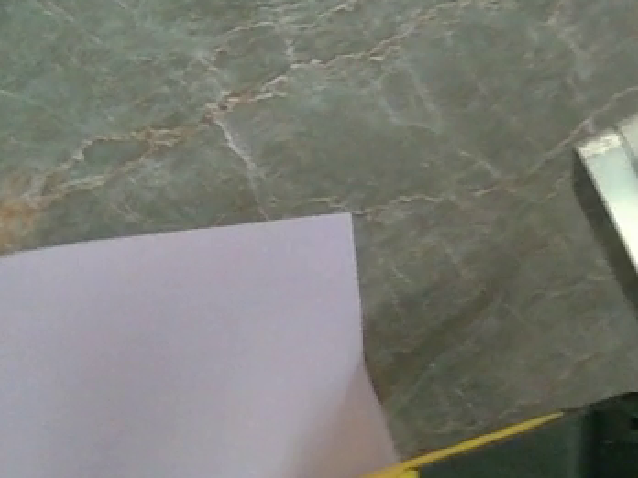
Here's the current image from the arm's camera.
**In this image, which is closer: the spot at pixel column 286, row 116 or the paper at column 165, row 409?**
The paper at column 165, row 409 is closer.

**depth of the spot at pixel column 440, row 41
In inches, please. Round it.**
10 in from the camera.

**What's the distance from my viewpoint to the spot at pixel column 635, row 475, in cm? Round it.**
13 cm, roughly.

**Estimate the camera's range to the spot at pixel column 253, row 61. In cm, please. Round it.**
The camera is 22 cm from the spot at pixel column 253, row 61.

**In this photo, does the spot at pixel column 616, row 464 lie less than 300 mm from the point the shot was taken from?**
Yes

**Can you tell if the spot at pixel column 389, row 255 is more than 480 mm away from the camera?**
No

